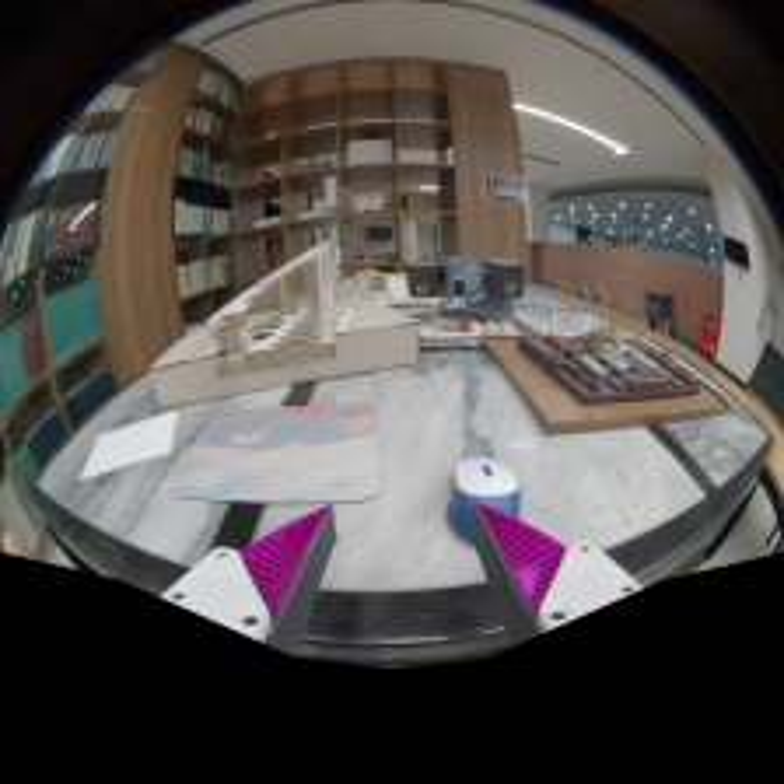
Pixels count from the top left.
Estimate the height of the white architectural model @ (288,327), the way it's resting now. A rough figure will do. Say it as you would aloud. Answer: twenty-one centimetres
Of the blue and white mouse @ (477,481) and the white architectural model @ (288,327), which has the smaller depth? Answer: the blue and white mouse
